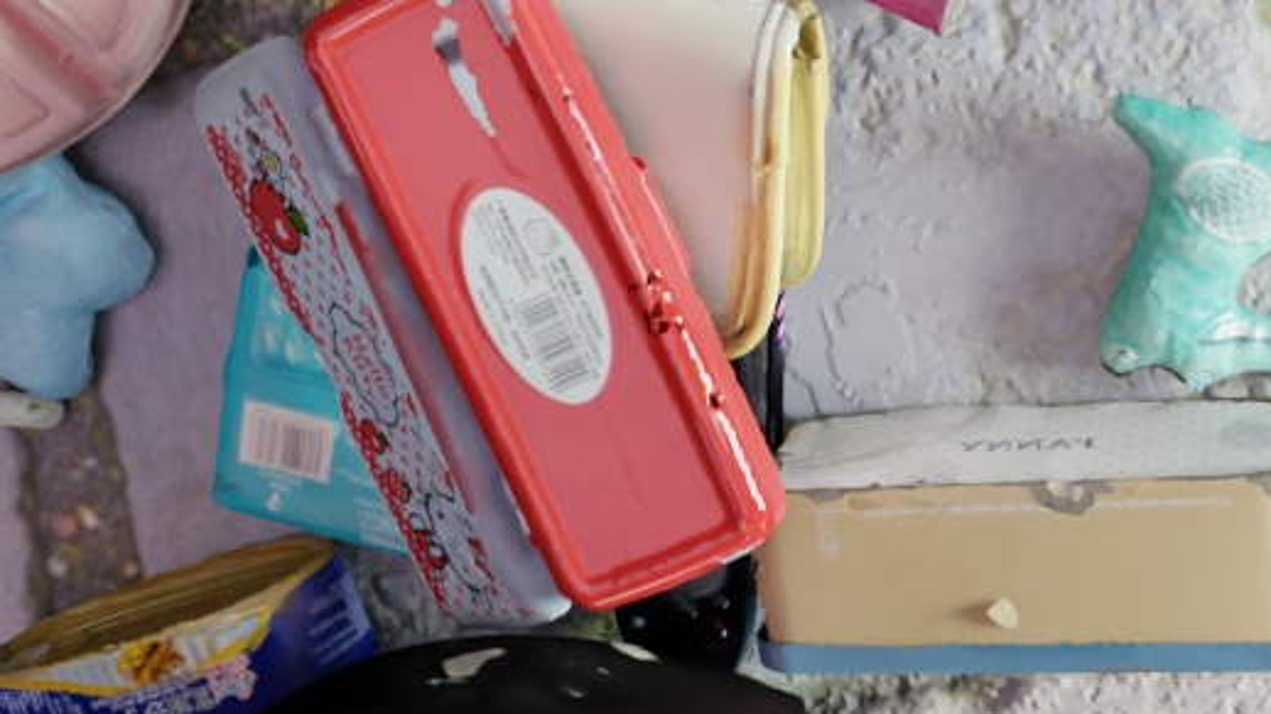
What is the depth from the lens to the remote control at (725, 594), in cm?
75.7
